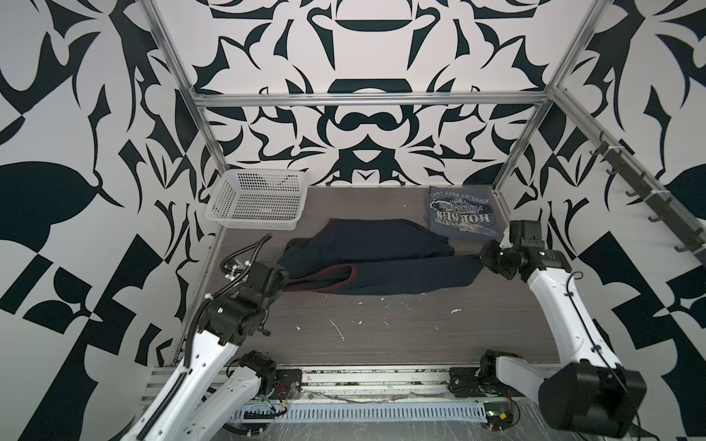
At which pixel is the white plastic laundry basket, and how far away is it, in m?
(249, 198), 1.188 m
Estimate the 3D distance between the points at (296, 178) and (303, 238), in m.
0.268
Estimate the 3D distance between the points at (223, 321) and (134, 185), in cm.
50.3
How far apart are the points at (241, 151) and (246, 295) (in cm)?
78.0
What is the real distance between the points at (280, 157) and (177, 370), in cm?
86.8
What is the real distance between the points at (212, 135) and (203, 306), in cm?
78.5
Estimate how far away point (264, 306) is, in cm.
54.9
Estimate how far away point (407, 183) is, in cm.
127.5
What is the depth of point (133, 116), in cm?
71.8
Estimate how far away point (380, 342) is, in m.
0.829
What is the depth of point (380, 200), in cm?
131.6
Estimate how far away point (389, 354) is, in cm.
81.6
